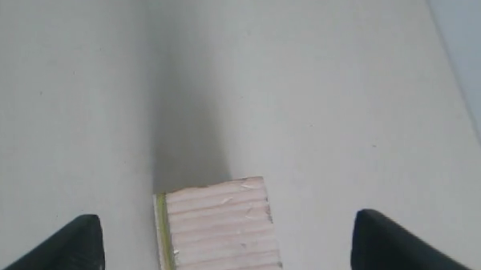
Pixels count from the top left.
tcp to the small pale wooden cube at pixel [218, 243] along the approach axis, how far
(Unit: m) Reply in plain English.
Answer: Approx. 0.055 m.
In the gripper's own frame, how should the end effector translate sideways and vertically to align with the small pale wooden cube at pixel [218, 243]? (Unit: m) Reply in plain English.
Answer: It's 0.003 m to the left and 0.041 m down in the gripper's frame.
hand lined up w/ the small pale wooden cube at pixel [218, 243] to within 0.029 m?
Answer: Nope.
